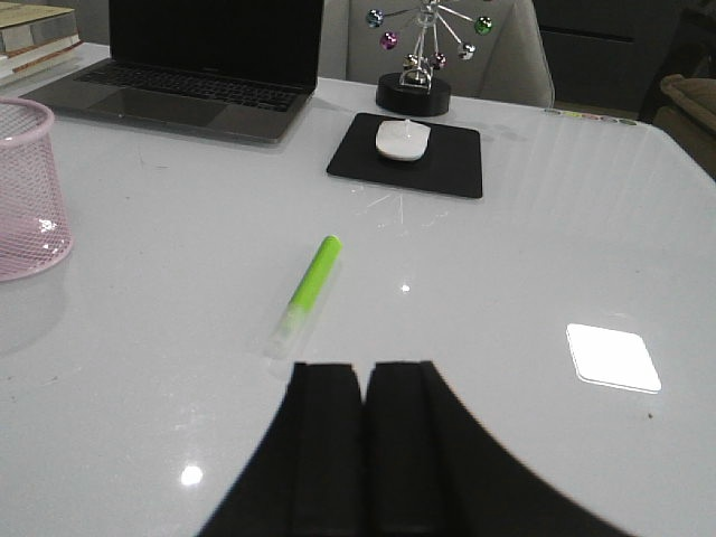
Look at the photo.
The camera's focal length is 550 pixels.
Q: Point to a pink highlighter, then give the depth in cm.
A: This image doesn't seem to have a pink highlighter in it.
Q: Nearer to camera: the spot at 199,347, or the spot at 229,22?
A: It looks like the spot at 199,347 is nearer.
Q: Please tell me the depth of the green marker as seen from the camera. (Unit: cm)
A: Maybe 38.4 cm.
